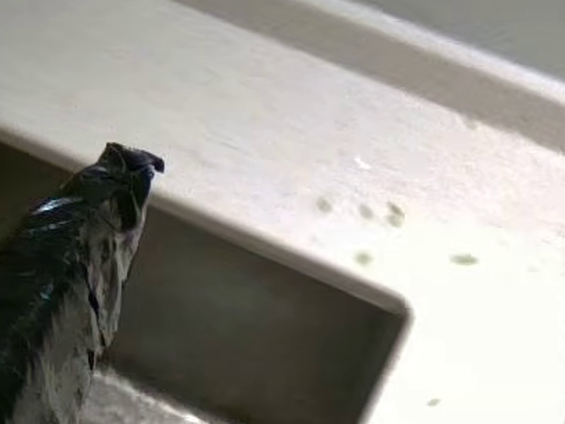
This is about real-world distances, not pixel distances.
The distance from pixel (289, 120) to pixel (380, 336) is 162 millimetres.
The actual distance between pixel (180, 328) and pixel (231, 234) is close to 106 millimetres.
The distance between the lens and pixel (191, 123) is 591 millimetres.
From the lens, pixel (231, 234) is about 538 millimetres away.
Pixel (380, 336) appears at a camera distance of 532 millimetres.
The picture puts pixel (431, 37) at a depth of 586 millimetres.
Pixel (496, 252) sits 551 millimetres from the camera.
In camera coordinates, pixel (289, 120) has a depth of 604 millimetres.
